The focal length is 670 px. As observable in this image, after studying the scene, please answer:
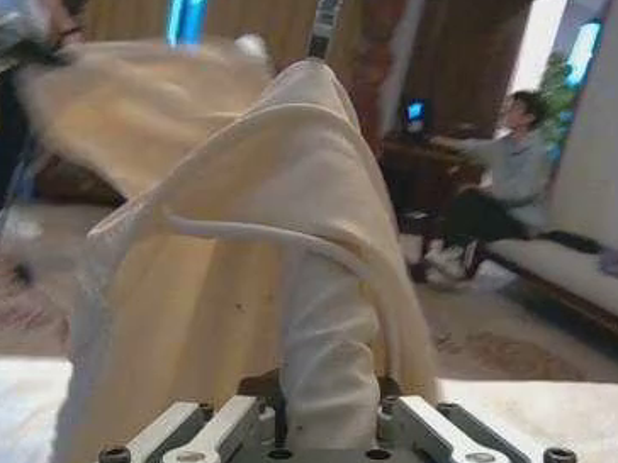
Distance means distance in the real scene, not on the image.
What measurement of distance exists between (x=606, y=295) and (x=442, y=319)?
2.666 feet

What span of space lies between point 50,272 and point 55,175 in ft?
3.672

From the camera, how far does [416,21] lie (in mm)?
4957

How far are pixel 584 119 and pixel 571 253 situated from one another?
3.667 feet

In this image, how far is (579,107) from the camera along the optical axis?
4.616m

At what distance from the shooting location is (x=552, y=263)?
3.716 m

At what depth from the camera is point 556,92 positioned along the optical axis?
487.0cm

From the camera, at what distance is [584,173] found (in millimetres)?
4500

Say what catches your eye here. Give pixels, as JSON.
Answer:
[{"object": "clothes", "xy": [331, 421]}]

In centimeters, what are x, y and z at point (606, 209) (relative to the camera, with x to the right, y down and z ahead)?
(190.1, -14.1, 431.0)

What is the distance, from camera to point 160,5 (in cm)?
489.2

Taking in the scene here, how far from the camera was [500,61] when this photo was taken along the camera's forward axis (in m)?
5.262

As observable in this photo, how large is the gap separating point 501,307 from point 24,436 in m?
3.581

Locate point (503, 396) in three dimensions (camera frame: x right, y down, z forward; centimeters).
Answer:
(29.9, 25.4, 103.1)

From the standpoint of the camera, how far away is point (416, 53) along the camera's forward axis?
5035 mm
